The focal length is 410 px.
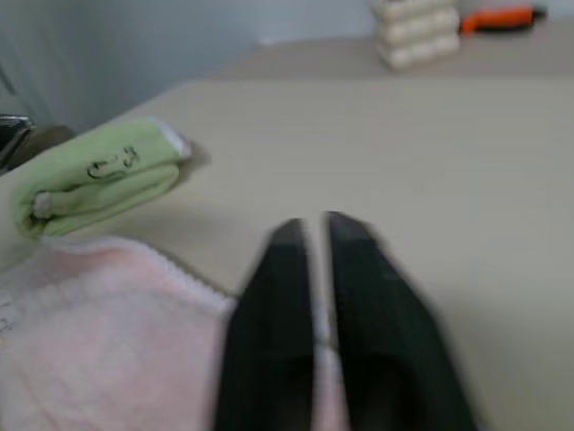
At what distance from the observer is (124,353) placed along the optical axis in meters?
0.22

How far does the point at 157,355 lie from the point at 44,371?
0.255 ft

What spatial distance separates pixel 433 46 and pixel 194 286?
0.41m

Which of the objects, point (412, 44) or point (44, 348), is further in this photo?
point (412, 44)

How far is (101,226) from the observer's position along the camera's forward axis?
37.2 centimetres

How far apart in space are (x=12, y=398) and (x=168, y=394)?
0.11m

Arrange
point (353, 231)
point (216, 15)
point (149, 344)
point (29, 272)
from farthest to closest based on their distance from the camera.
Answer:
point (216, 15)
point (29, 272)
point (149, 344)
point (353, 231)

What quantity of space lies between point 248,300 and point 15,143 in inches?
7.44

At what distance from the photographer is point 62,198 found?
0.36 meters

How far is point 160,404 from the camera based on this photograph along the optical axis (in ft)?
0.61

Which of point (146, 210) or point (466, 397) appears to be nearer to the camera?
point (466, 397)

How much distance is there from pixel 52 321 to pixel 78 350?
0.138 feet

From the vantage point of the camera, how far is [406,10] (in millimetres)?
468

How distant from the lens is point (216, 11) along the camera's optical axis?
845mm

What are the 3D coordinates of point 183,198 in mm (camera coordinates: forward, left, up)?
(375, 95, 16)

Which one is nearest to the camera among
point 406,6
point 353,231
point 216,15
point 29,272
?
point 353,231

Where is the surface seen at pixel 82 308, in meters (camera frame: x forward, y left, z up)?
(0.265, 0.134, -0.061)

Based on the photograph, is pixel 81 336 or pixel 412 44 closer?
pixel 81 336

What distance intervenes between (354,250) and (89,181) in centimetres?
35.5

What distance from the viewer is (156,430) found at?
0.575 feet

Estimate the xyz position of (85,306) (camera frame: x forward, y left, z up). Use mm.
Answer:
(267, 132, -60)

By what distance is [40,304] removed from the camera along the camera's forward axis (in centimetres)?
27.8

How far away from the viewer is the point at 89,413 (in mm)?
196
